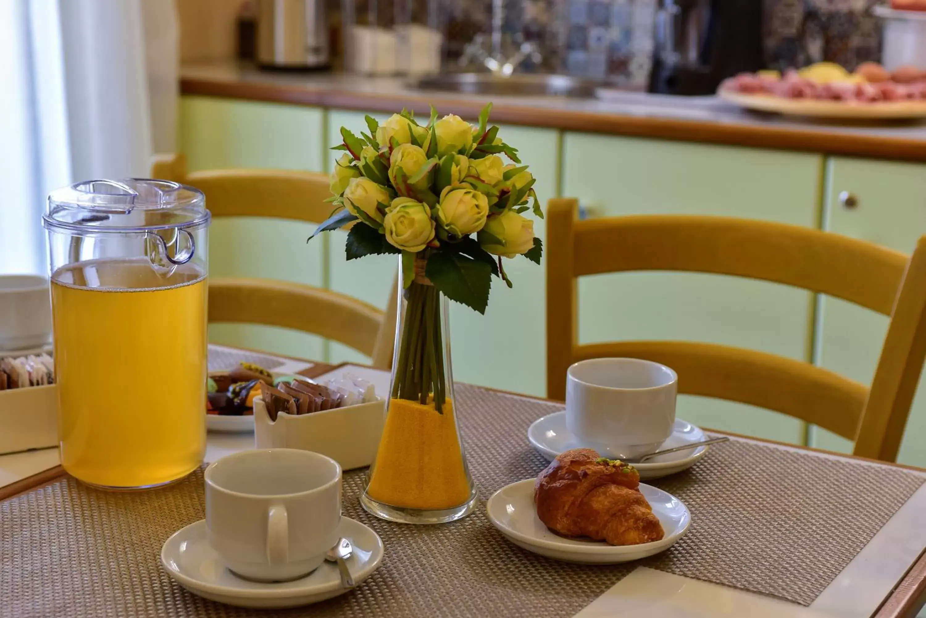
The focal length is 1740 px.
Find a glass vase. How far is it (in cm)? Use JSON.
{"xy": [421, 420], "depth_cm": 132.8}
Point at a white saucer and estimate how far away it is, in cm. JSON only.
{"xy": [246, 593], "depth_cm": 116.8}
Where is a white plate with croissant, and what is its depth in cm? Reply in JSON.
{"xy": [588, 511], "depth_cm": 126.5}
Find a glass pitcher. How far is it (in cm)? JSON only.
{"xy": [129, 329], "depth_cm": 133.4}
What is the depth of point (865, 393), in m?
1.70
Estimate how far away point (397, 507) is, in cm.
133.0
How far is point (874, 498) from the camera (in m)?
1.39
